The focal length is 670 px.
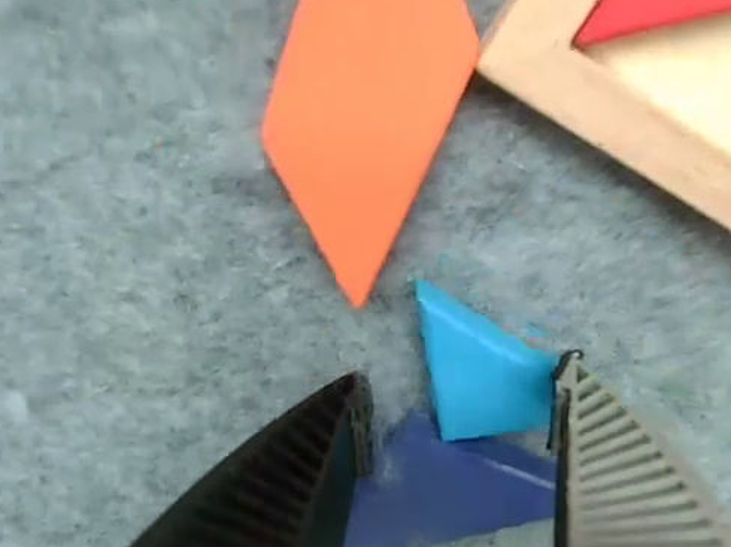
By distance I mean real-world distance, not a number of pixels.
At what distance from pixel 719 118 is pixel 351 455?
8.2cm

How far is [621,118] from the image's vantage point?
0.320 ft

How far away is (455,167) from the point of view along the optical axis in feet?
0.370

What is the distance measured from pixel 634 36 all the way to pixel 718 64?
0.014 m

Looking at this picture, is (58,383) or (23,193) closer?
(23,193)

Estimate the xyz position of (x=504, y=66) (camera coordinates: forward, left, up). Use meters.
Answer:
(0.095, -0.020, 0.029)

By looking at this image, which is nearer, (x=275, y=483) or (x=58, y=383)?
(x=275, y=483)

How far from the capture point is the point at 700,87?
10.0 centimetres

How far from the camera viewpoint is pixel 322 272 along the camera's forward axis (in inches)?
4.90

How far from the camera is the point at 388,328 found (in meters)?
0.130

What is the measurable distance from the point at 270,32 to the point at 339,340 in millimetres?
58

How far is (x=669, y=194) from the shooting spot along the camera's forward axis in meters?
0.112

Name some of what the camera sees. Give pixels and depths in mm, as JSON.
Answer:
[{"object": "dark blue triangle", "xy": [446, 485], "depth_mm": 136}, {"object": "light blue triangle", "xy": [481, 371], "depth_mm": 123}, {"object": "orange parallelogram", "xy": [370, 96], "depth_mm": 98}]

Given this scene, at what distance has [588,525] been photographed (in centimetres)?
8.4

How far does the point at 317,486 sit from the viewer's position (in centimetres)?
9.9

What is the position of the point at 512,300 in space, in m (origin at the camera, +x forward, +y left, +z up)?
(0.125, -0.028, -0.005)

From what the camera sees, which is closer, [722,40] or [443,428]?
[722,40]

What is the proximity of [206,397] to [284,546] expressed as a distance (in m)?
0.059
